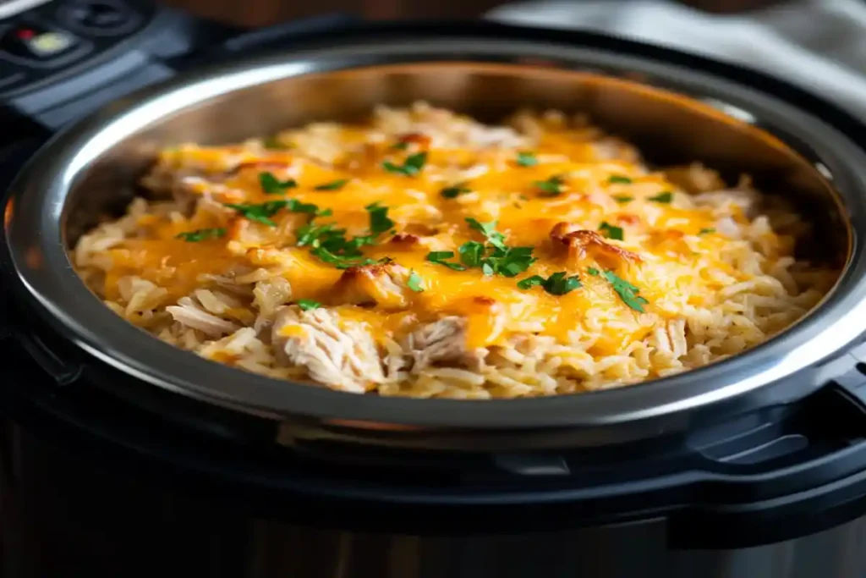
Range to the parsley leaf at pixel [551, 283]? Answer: 18.8 inches from the camera.
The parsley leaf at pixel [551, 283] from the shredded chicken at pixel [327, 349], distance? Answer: 2.7 inches or so.
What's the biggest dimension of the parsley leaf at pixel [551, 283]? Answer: It comes to about 0.7 inches.
